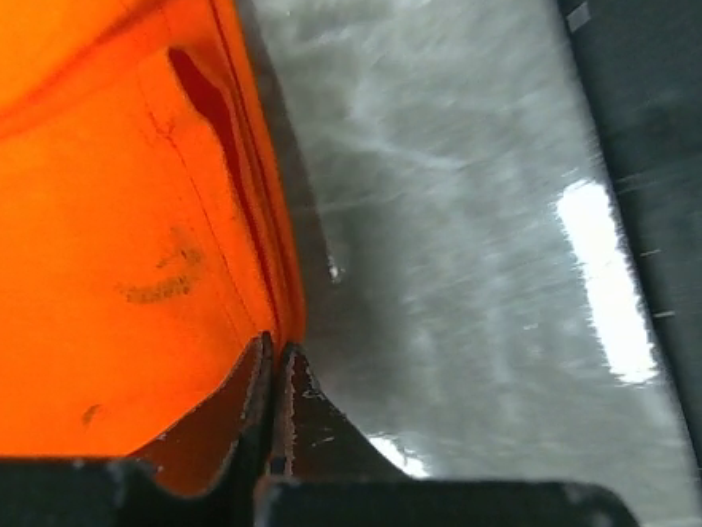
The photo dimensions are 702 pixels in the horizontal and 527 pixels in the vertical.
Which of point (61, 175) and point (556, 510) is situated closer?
point (556, 510)

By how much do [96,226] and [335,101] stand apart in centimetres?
7.4

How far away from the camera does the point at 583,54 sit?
0.501 feet

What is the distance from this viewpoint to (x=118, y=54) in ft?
0.532

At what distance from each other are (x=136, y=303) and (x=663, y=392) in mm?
140

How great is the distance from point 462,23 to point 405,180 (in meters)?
0.040

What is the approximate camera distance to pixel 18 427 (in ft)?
0.599

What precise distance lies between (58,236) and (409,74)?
10.6cm

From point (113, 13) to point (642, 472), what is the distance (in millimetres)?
180

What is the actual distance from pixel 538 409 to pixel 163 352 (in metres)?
0.102

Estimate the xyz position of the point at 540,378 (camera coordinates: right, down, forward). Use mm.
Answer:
(49, 30, 164)

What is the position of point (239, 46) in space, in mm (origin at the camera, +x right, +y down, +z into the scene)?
(-29, -55, 159)

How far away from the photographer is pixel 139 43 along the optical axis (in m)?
0.161

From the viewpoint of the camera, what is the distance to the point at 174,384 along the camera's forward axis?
17.1cm

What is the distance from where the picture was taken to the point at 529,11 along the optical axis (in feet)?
0.504

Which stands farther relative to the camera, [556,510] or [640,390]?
[640,390]

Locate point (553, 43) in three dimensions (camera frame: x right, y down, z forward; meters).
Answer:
(0.048, -0.052, 0.154)

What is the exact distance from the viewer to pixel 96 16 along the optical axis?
159mm

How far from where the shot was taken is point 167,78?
0.157m

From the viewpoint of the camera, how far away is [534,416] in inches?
6.51
